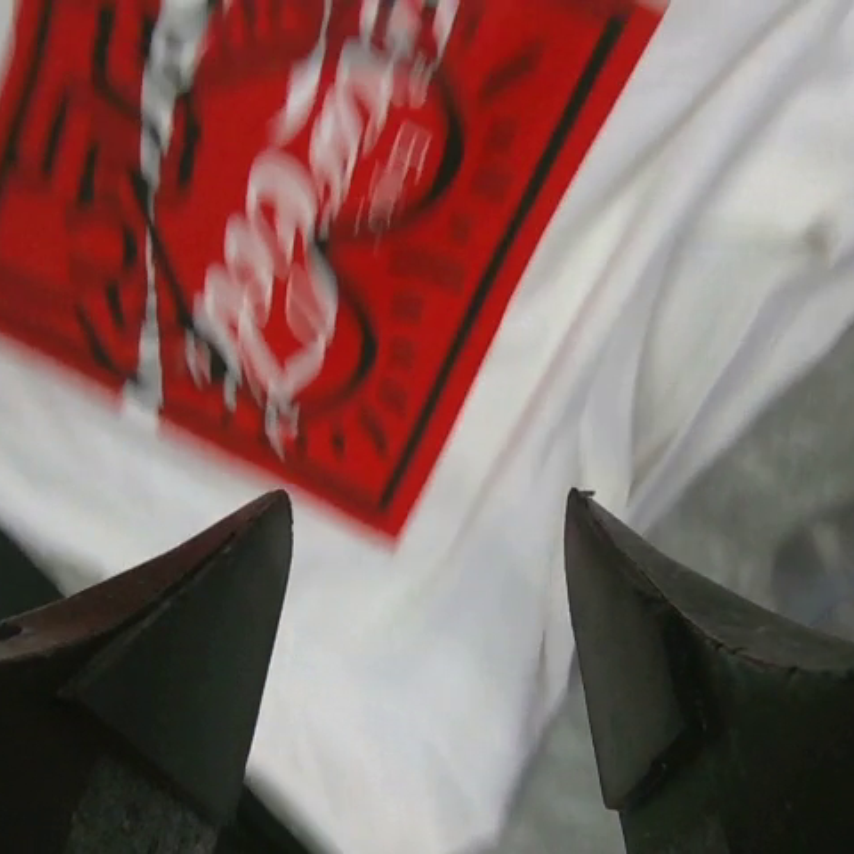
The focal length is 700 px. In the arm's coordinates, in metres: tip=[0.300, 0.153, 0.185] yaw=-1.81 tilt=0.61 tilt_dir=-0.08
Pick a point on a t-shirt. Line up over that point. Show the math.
T-shirt: at (422, 265)
Where the gripper would land: (484, 361)
Error right in the picture ≈ -0.027 m
Error up in the picture ≈ 0.042 m
Picture right, in the arm's axes = (cos(yaw), sin(yaw)) = (cos(-1.81), sin(-1.81)) = (-0.237, -0.972)
Picture up, in the arm's axes = (-sin(yaw), cos(yaw)) = (0.972, -0.237)
Move = error right * picture right + error up * picture up = -0.027 * (-0.237, -0.972) + 0.042 * (0.972, -0.237) = (0.047, 0.016) m
Target = tip + move = (0.300, 0.153) + (0.047, 0.016) = (0.347, 0.169) m
Distance to move = sqrt(0.047^2 + 0.016^2) = 0.050 m
Lined up already (within 0.02 m)? 0.050 >= 0.02, so no
